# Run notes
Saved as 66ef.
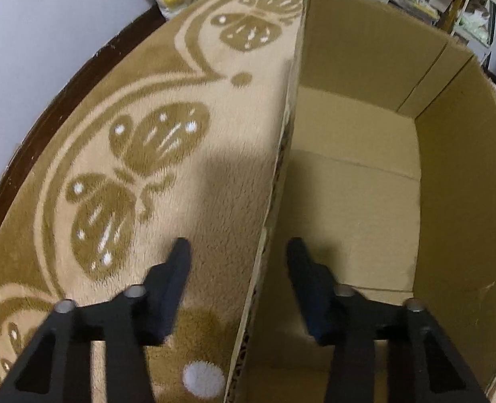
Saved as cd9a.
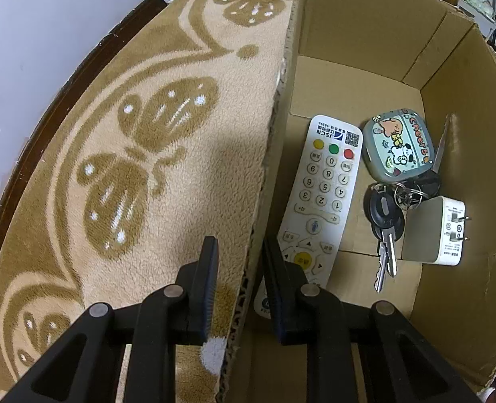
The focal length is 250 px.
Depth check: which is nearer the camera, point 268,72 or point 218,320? point 218,320
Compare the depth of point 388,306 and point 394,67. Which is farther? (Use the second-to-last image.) point 394,67
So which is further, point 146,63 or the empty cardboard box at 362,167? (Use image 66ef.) point 146,63
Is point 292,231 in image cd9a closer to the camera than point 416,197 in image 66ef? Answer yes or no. yes
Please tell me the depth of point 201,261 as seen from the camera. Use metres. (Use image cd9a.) 0.10
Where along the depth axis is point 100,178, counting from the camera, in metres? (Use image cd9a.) 0.22
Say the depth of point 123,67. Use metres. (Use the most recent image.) 0.25
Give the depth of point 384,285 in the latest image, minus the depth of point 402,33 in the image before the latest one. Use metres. 0.04
